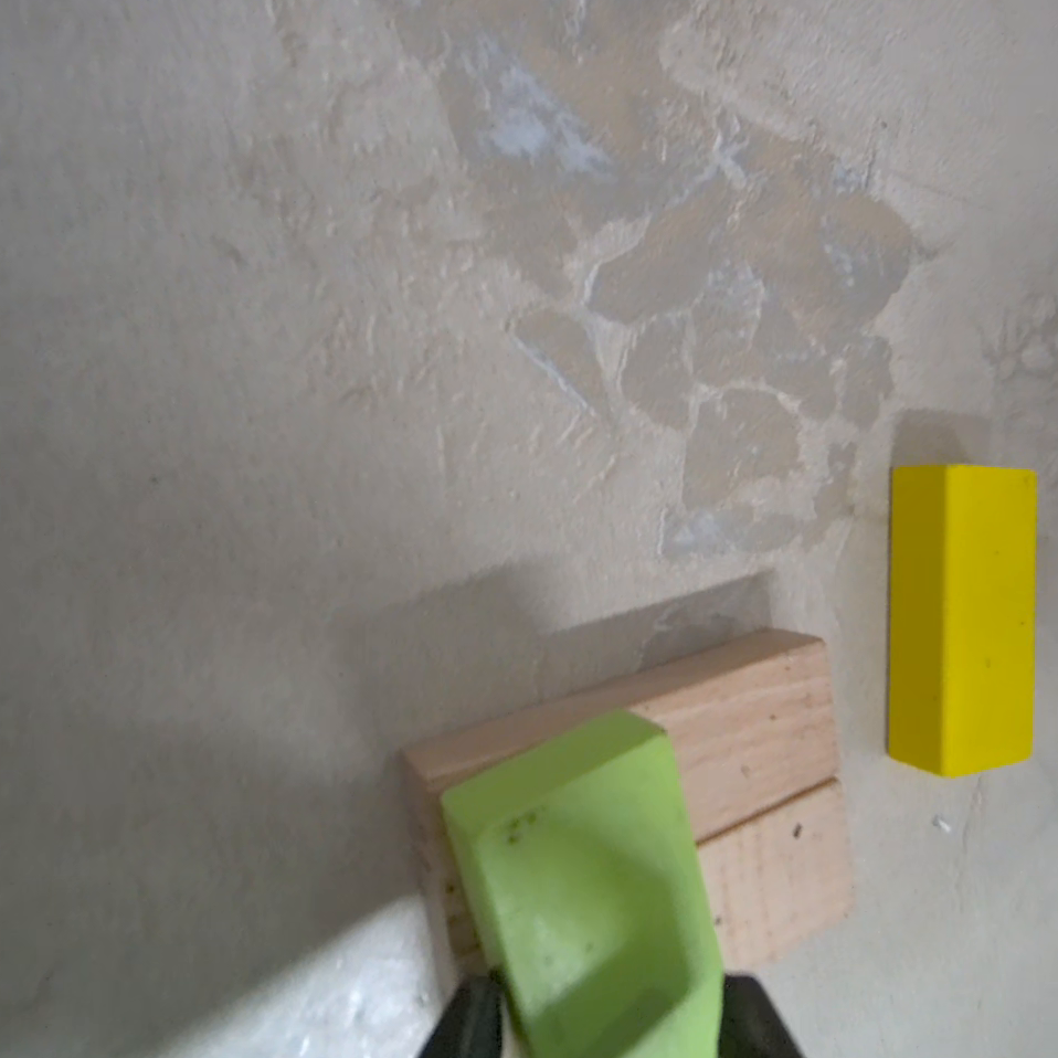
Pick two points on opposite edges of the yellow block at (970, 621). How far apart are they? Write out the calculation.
True size ≈ 3.2 cm
Edge pixels: (890, 620), (1033, 622)
Size in pixels = √((1033 − 890)² + (622 − 620)²) = 143 px
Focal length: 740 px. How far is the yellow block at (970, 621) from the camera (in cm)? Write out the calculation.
Distance from the camera = focal length × true size ÷ size in pixels = 740 × 3.2 ÷ 143 = 16.6 cm
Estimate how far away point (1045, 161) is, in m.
0.190
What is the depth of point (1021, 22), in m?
0.185
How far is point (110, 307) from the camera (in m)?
0.095
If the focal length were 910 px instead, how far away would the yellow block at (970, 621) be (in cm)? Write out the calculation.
Distance from the camera = focal length × true size ÷ size in pixels = 910 × 3.2 ÷ 143 = 20.4 cm
